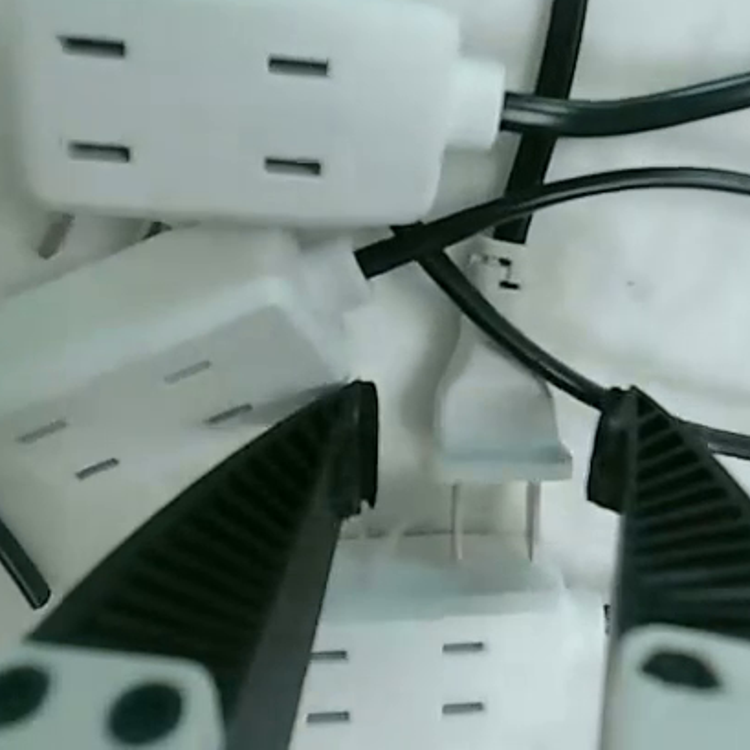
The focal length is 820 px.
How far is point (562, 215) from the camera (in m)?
0.130
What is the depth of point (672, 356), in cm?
13.8
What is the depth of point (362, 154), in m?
0.099
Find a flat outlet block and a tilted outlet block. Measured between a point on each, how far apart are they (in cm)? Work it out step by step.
Flat outlet block: pixel (241, 90), depth ~ 9.4 cm
Tilted outlet block: pixel (160, 340), depth ~ 10.7 cm
Difference in the image plane ~ 3.2 cm
Depth difference = 10.7 - 9.4 = 1.3 cm
Distance = sqrt(difference in the image plane**2 + depth difference**2) = sqrt(3.2**2 + 1.3**2) = 3.5 cm
